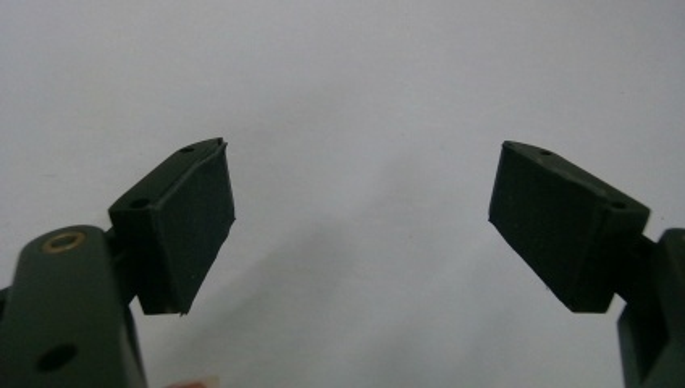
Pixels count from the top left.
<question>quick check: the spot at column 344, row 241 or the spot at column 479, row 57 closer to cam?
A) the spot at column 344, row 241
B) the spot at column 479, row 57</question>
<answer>A)</answer>
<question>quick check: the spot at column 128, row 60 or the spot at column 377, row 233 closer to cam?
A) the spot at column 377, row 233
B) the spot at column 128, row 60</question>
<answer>A)</answer>
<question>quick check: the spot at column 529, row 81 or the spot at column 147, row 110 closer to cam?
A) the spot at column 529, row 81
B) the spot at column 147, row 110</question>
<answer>B)</answer>
